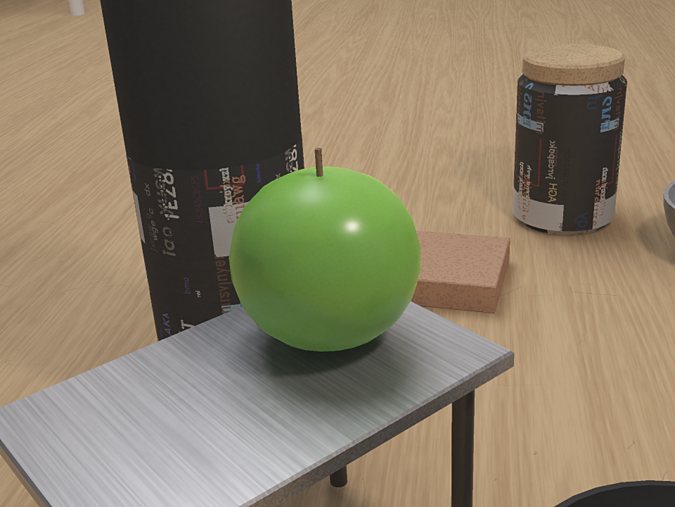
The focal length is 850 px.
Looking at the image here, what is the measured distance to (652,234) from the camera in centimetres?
65.9

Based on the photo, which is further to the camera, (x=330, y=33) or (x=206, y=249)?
(x=330, y=33)

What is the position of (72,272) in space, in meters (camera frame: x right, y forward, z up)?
(-0.204, 0.654, -0.015)

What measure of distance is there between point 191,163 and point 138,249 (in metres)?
0.316

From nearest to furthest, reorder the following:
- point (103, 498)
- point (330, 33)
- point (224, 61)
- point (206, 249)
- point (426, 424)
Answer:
point (103, 498), point (224, 61), point (206, 249), point (426, 424), point (330, 33)

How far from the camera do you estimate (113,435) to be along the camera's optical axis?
285mm

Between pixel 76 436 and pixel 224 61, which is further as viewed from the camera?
pixel 224 61

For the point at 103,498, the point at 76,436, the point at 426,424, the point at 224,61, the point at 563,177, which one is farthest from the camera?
the point at 563,177

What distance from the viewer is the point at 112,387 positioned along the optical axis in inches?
12.22

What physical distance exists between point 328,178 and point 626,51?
1021 mm

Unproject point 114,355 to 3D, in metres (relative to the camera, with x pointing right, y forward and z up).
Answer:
(-0.142, 0.541, -0.065)

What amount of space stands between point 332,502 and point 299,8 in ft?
4.610

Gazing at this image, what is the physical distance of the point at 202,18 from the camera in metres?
0.359

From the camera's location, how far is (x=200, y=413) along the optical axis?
0.293m

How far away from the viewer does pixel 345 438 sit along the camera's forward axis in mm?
276

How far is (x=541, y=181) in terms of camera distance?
0.650m

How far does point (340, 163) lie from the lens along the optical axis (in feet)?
2.777

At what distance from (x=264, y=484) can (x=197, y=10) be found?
0.664 feet

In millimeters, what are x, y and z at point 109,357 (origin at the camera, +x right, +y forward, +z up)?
(-145, 540, -66)

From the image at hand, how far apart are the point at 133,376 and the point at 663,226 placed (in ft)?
1.614

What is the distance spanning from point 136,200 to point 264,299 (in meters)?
0.147

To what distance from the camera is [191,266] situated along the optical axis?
410mm
